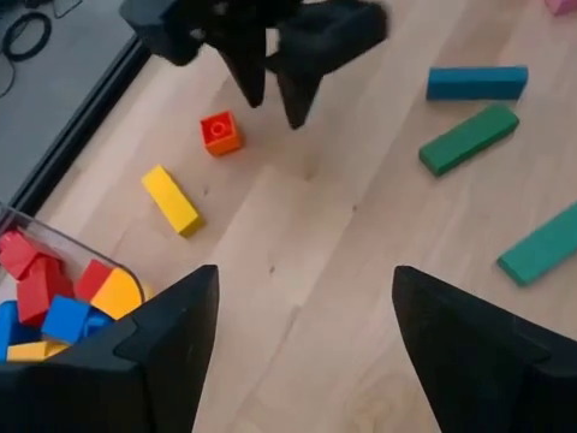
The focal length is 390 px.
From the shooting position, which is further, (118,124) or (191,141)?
(118,124)

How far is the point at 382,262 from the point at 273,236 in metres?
0.09

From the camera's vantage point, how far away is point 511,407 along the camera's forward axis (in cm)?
6.3

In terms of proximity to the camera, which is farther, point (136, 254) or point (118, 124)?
point (118, 124)

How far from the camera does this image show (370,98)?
1.182 ft

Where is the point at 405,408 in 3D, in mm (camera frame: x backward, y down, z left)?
(-265, 130, -79)

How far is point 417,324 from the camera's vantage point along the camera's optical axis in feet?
0.30

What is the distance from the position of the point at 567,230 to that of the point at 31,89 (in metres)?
2.21

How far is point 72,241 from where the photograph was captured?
377mm

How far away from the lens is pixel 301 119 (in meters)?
0.30

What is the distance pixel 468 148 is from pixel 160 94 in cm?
31.4

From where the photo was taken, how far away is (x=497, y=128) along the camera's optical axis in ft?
1.01

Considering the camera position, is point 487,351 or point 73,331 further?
point 73,331

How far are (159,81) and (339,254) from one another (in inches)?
11.23

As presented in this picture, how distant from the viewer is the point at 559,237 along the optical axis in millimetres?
270

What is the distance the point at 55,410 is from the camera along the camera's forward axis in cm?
3.8

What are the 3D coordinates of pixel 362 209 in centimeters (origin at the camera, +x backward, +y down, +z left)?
(-32.4, -0.5, -6.0)

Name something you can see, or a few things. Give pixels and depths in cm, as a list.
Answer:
- yellow brick [171,200]: 35.0 cm
